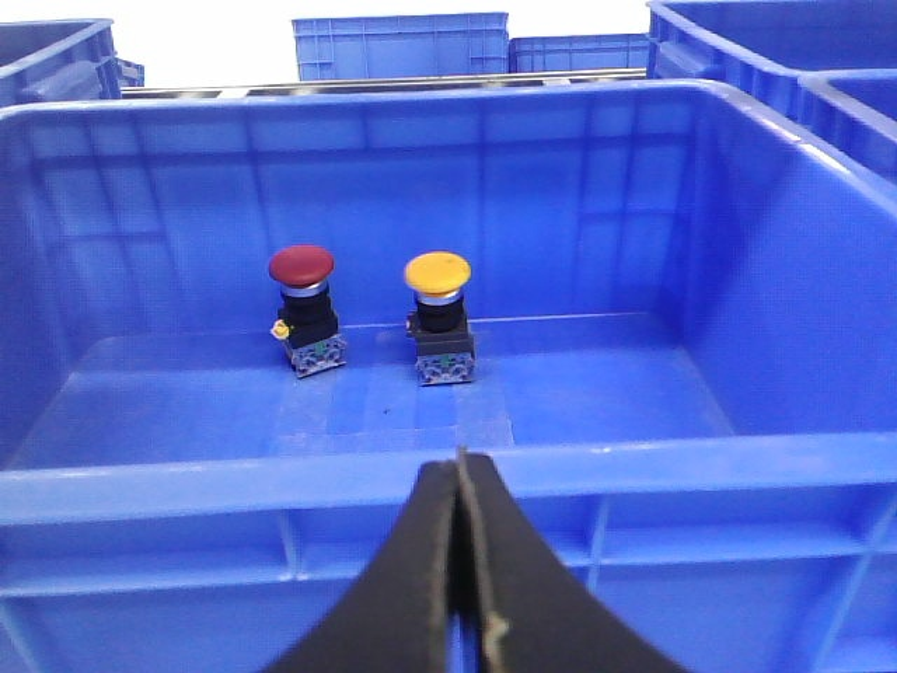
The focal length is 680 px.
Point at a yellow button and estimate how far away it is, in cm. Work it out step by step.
Pixel: (435, 274)
Opposite edges: (405, 273), (470, 273)
Span in pixels = 470 − 405 = 65 px
Physical span ≈ 3.7 cm
Depth = focal length × physical span / span in pixels = 680 × 3.7 / 65 = 38.7 cm
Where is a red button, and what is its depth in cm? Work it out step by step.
Pixel: (300, 265)
Opposite edges: (269, 265), (334, 265)
Span in pixels = 334 − 269 = 65 px
Physical span ≈ 3.8 cm
Depth = focal length × physical span / span in pixels = 680 × 3.8 / 65 = 39.8 cm
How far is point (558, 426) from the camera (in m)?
0.39
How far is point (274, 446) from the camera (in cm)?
38.3
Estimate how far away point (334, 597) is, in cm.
17.6
